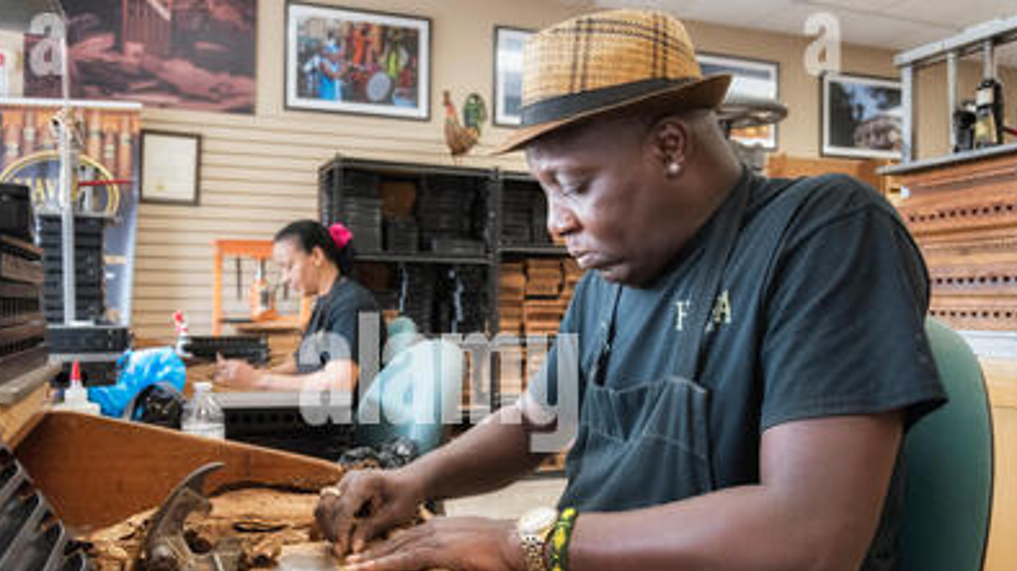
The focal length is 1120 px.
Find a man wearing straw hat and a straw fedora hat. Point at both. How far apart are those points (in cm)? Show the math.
Man wearing straw hat: pixel (700, 409), depth ~ 133.7 cm
Straw fedora hat: pixel (610, 71), depth ~ 132.6 cm
Difference in the image plane ~ 41.4 cm
Depth difference = 133.7 - 132.6 = 1.1 cm
Straight-line distance = sqrt(difference in the image plane**2 + depth difference**2) = sqrt(41.4**2 + 1.1**2) = 41.4 cm
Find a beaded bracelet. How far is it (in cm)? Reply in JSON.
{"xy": [561, 546], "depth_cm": 121.1}
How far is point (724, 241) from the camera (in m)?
1.392
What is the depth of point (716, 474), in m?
1.342
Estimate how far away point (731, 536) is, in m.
1.176
